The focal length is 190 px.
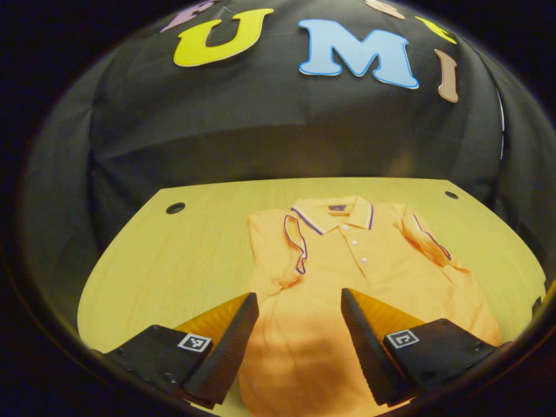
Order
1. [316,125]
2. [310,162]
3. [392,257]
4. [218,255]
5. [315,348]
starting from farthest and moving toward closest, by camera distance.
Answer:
[310,162]
[316,125]
[218,255]
[392,257]
[315,348]

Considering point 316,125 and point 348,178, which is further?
point 348,178

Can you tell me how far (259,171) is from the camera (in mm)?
557

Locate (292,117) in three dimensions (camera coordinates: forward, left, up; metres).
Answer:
(0.457, -0.033, 0.285)

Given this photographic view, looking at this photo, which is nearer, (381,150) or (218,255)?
(218,255)

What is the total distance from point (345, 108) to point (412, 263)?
1.562 feet

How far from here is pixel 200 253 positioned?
0.30 metres

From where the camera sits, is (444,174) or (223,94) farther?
(444,174)

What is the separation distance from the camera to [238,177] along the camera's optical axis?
0.57 m

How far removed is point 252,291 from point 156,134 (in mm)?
612

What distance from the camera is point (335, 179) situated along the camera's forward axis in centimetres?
53.4

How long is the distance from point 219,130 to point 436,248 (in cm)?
60.3

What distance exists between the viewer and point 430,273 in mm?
197

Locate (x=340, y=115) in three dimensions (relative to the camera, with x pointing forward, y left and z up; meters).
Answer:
(0.446, -0.171, 0.304)

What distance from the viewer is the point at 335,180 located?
20.72 inches

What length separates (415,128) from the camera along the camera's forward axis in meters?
0.43

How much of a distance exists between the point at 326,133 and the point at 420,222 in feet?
1.20

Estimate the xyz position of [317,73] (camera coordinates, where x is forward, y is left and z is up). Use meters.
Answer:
(0.373, -0.094, 0.423)

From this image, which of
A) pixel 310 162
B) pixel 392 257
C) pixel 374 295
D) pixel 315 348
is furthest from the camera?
pixel 310 162

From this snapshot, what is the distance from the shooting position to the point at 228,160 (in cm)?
53.6

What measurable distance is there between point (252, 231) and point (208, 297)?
15.5cm

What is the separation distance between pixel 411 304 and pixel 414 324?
0.16 m

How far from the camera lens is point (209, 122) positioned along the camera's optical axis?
0.47 meters
